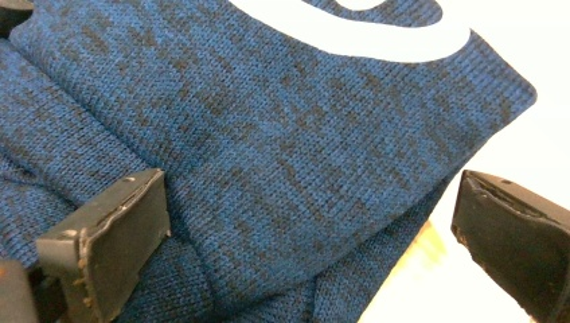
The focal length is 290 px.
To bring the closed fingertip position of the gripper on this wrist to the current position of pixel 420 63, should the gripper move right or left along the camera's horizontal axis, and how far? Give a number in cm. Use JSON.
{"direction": "right", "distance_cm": 4.3}

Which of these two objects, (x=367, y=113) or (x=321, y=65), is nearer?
(x=367, y=113)

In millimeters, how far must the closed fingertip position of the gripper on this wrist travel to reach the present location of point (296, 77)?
39

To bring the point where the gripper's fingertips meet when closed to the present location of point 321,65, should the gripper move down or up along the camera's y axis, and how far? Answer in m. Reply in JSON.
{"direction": "up", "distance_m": 0.044}

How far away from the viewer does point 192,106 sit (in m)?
0.111

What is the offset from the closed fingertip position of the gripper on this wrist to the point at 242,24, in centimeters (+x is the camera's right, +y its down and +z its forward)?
(-2.6, -6.2, 0.5)

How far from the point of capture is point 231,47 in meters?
0.117

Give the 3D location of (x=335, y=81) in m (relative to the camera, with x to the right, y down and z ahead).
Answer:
(0.017, -0.027, 0.098)

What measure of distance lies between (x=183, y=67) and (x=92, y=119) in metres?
0.040

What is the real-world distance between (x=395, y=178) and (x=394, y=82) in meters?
0.040

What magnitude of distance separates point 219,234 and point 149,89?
2.51 inches

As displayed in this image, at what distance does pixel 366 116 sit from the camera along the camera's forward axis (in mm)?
91

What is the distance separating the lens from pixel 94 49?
11.6 cm

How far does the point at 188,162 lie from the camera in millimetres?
95

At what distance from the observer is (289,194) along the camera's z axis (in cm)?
10.1

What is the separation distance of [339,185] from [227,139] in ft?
0.154

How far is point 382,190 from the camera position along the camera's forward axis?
8.8 centimetres

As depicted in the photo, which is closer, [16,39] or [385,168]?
[385,168]

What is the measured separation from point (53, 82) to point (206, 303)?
10.6 cm

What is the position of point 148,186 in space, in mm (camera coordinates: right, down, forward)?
(-37, 7, 79)

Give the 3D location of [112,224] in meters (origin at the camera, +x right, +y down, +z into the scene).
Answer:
(-0.037, 0.014, 0.063)

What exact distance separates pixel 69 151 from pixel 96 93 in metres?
0.033

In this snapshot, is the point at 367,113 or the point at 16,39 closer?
the point at 367,113

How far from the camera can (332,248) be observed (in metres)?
0.088

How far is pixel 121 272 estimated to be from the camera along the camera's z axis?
0.066 meters
